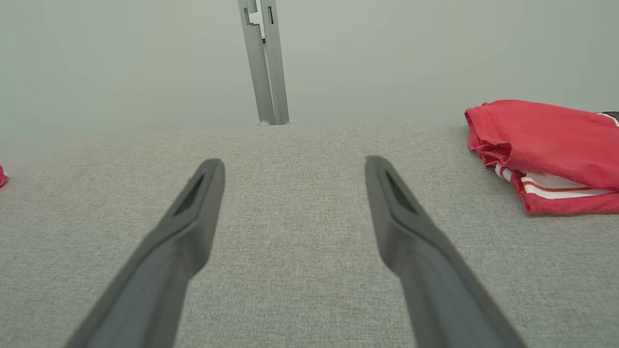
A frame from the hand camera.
[request] Quick check: how far is the spot at (346, 33) from the spot at (138, 109)?
A: 55.0 cm B: 26.7 cm
[reply] A
[request] Quick check: how far is the spot at (580, 128) from the spot at (489, 217)?
A: 28.2 cm B: 9.8 cm C: 47.9 cm D: 16.6 cm
[reply] D
[request] Quick check: how far is the spot at (222, 26) from the spot at (382, 22)?
A: 34.1 cm B: 17.0 cm
[reply] A
